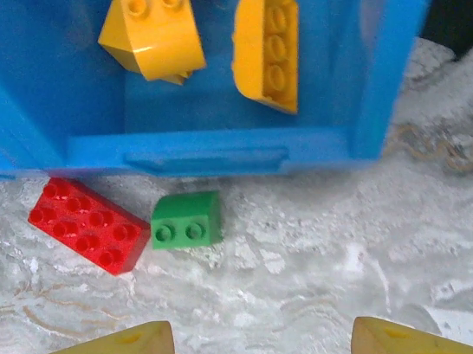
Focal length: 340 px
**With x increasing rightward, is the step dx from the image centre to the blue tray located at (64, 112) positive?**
No

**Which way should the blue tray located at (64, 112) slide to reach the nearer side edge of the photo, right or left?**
Left

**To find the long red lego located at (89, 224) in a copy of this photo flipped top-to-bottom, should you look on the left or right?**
Left

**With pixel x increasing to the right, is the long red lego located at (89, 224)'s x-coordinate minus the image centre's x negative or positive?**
Negative

